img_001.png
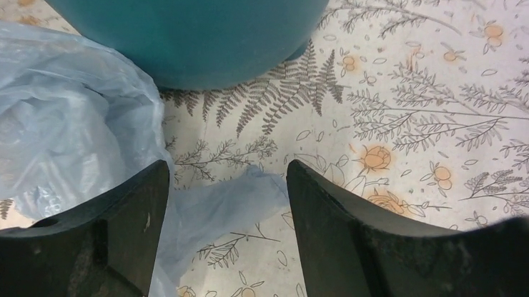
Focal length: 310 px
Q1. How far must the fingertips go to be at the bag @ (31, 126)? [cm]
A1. 12.0

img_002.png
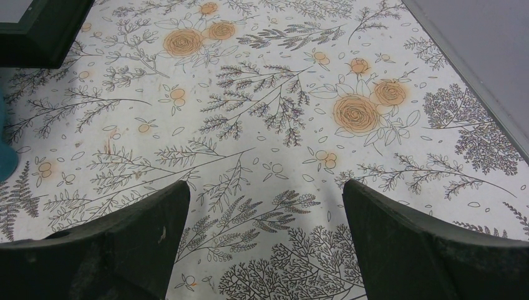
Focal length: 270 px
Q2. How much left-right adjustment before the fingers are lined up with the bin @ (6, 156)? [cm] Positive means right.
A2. -19.6

